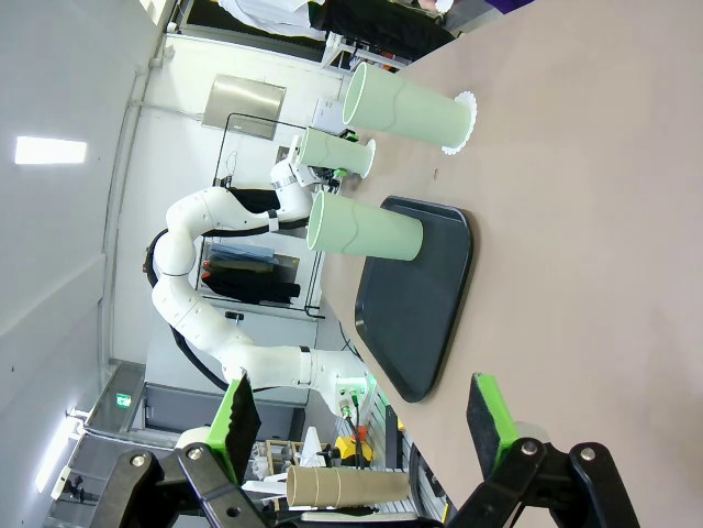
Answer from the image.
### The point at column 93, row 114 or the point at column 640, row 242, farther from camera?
the point at column 93, row 114

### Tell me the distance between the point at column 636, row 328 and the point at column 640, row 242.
~6.2 centimetres

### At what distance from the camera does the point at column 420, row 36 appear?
~211.3 centimetres

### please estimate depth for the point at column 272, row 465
~311.9 centimetres

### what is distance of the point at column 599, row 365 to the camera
~26.0 centimetres

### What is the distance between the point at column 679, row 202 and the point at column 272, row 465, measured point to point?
~349.9 centimetres

